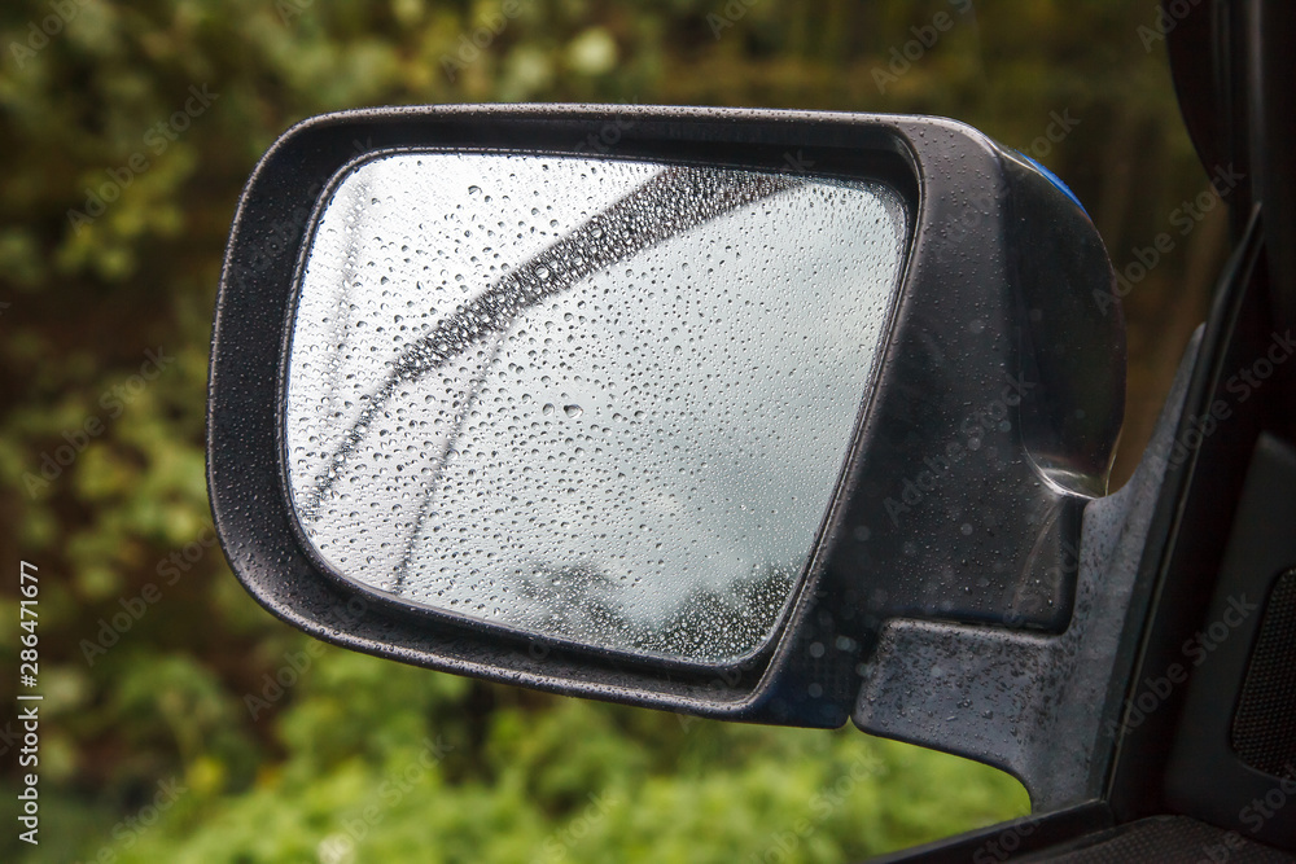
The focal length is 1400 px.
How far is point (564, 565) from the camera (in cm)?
42.2
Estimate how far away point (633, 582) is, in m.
0.413
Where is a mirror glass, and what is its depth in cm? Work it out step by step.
Location: (585, 390)
Edge pixels: (284, 421), (870, 364)
Size in pixels = sqrt((870 - 284)**2 + (421 - 364)**2) = 589 px
True size ~ 17.9 cm
Distance = focal length * true size / size in pixels = 1400 * 17.9 / 589 = 42.5 cm
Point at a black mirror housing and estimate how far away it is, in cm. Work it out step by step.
Location: (914, 456)
Edge pixels: (214, 391), (1121, 404)
Size in pixels = sqrt((1121 - 214)**2 + (404 - 391)**2) = 907 px
True size ~ 22.8 cm
Distance = focal length * true size / size in pixels = 1400 * 22.8 / 907 = 35.2 cm
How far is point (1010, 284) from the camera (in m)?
0.340
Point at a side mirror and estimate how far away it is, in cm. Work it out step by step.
Location: (656, 398)
Edge pixels: (215, 391), (1122, 404)
Size in pixels = sqrt((1122 - 215)**2 + (404 - 391)**2) = 907 px
True size ~ 26.7 cm
Distance = focal length * true size / size in pixels = 1400 * 26.7 / 907 = 41.2 cm
